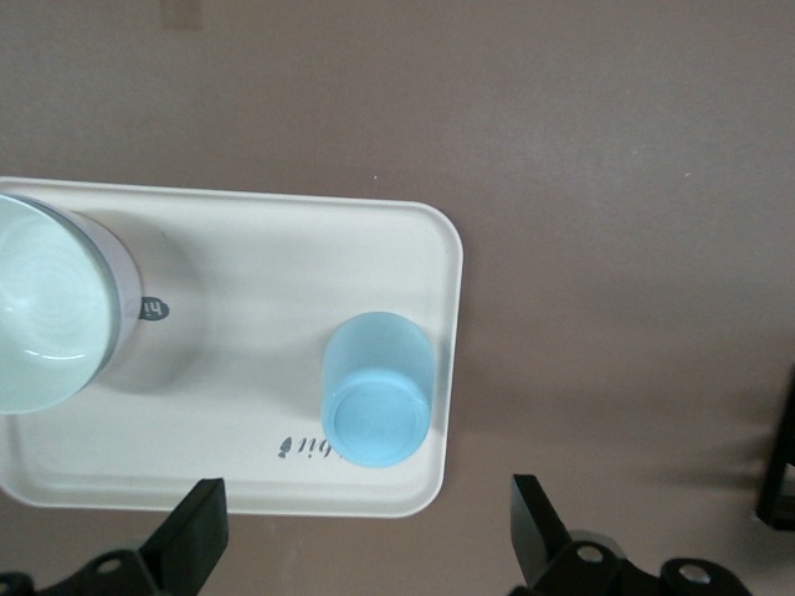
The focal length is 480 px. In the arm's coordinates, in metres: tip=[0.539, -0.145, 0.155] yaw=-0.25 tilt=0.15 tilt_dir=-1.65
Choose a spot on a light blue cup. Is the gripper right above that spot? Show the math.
Light blue cup: pixel (379, 363)
Spot straight below the gripper: (376, 390)
Error right in the image ≈ 0.002 m
Error up in the image ≈ 0.010 m
Image right, in the arm's axes = (cos(yaw), sin(yaw)) = (cos(-0.25), sin(-0.25)) = (0.969, -0.247)
Image up, in the arm's axes = (-sin(yaw), cos(yaw)) = (0.247, 0.969)
Move = error right × image right + error up × image up = 0.002 × (0.969, -0.247) + 0.010 × (0.247, 0.969) = (0.004, 0.009) m
Goal = tip + move = (0.539, -0.145) + (0.004, 0.009) = (0.543, -0.136) m
Distance to move = √(0.004² + 0.009²) = 0.010 m
Lined up (within 0.02 m)? 0.010 < 0.02, so yes
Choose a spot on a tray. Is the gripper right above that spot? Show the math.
Tray: pixel (252, 276)
Spot straight below the gripper: (376, 390)
Error right in the image ≈ -0.080 m
Error up in the image ≈ 0.045 m
Image right, in the arm's axes = (cos(yaw), sin(yaw)) = (cos(-0.25), sin(-0.25)) = (0.969, -0.247)
Image up, in the arm's axes = (-sin(yaw), cos(yaw)) = (0.247, 0.969)
Move = error right × image right + error up × image up = -0.080 × (0.969, -0.247) + 0.045 × (0.247, 0.969) = (-0.066, 0.063) m
Goal = tip + move = (0.539, -0.145) + (-0.066, 0.063) = (0.473, -0.082) m
Distance to move = √((-0.066)² + 0.063²) = 0.091 m
Lined up (within 0.02 m)? 0.091 ≥ 0.02, so no
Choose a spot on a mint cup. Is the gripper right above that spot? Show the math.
Mint cup: pixel (70, 282)
Spot straight below the gripper: (376, 390)
Error right in the image ≈ -0.182 m
Error up in the image ≈ 0.047 m
Image right, in the arm's axes = (cos(yaw), sin(yaw)) = (cos(-0.25), sin(-0.25)) = (0.969, -0.247)
Image up, in the arm's axes = (-sin(yaw), cos(yaw)) = (0.247, 0.969)
Move = error right × image right + error up × image up = -0.182 × (0.969, -0.247) + 0.047 × (0.247, 0.969) = (-0.165, 0.090) m
Goal = tip + move = (0.539, -0.145) + (-0.165, 0.090) = (0.374, -0.055) m
Distance to move = √((-0.165)² + 0.090²) = 0.188 m
Lined up (within 0.02 m)? 0.188 ≥ 0.02, so no
